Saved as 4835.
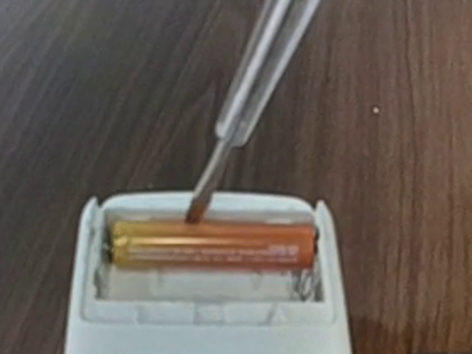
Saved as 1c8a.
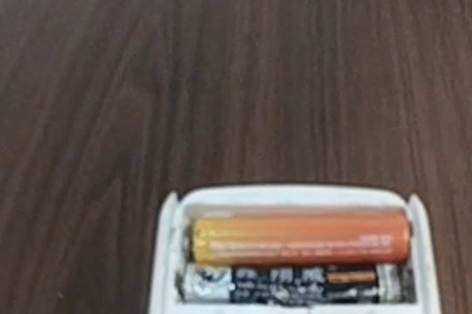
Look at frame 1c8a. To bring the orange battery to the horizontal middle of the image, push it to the left.
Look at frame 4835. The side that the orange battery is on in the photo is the left.
